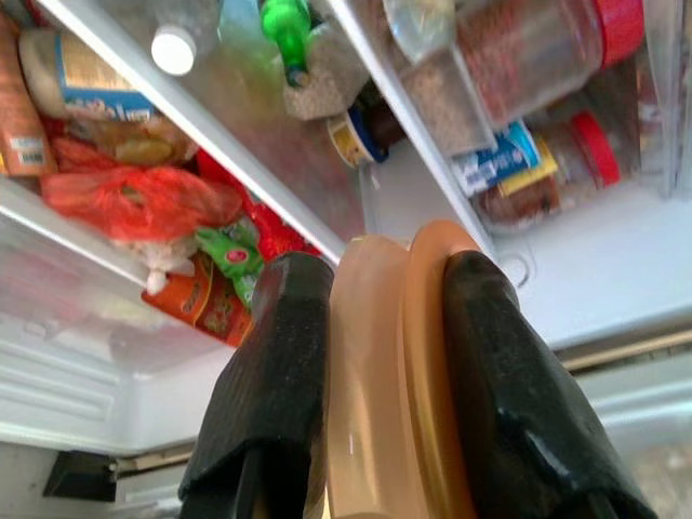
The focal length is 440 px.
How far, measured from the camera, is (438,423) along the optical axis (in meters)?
0.06

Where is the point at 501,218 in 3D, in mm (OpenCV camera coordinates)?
(165, -45, 478)

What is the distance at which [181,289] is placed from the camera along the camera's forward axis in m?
0.52

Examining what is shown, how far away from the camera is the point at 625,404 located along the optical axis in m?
0.42

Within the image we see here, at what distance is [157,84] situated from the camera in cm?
30.6

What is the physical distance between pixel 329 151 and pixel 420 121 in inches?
10.52

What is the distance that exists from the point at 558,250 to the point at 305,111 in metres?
0.35

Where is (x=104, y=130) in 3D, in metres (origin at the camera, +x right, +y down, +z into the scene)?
(-0.252, -0.134, 0.450)

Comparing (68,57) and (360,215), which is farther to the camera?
(360,215)

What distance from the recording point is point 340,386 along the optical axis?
0.225 feet

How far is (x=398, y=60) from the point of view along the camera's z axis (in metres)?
0.31

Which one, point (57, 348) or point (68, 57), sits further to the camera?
point (57, 348)

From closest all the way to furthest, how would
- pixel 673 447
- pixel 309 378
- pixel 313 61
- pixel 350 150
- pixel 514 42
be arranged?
pixel 309 378 < pixel 514 42 < pixel 673 447 < pixel 313 61 < pixel 350 150

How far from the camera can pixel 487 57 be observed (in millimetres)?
316

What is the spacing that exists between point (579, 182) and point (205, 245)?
0.40 meters

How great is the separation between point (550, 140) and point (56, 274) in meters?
0.57

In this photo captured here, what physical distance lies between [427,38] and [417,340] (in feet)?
0.87

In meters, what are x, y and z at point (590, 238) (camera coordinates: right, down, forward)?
(0.269, -0.024, 0.487)

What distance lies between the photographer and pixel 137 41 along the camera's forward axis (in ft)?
0.97

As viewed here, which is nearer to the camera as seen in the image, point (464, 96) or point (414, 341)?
point (414, 341)

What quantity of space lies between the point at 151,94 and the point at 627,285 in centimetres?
47.7

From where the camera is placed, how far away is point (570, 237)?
49.8 centimetres

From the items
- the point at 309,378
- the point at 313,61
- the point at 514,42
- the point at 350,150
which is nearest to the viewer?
the point at 309,378
